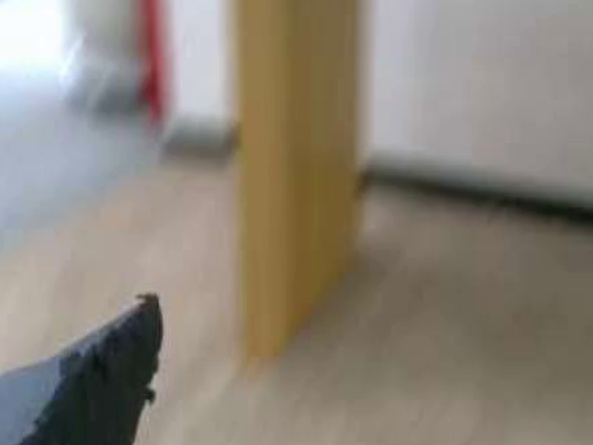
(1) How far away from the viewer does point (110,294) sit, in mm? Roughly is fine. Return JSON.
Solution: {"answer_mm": 1019}
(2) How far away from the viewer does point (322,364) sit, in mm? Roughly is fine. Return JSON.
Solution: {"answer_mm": 837}
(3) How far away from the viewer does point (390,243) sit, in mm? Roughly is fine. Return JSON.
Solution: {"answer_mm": 1136}
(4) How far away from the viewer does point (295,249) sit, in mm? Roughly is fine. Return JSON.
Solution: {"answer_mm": 883}
